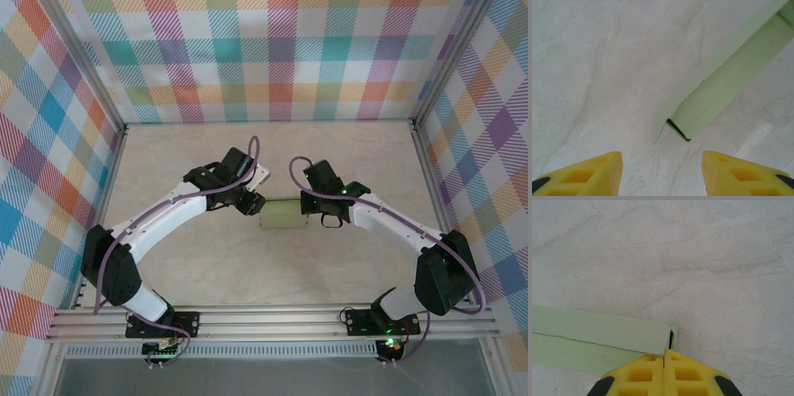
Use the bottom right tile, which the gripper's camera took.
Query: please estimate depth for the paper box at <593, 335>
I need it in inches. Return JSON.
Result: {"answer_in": 4.3}
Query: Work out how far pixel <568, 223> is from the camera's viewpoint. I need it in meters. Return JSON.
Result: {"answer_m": 0.258}
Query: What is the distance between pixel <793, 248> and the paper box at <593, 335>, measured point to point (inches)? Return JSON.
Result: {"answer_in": 10.1}
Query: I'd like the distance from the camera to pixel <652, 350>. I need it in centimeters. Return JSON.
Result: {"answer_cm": 9.3}
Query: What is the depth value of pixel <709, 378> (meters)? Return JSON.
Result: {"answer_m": 0.062}
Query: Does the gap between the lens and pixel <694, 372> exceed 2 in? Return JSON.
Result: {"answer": true}
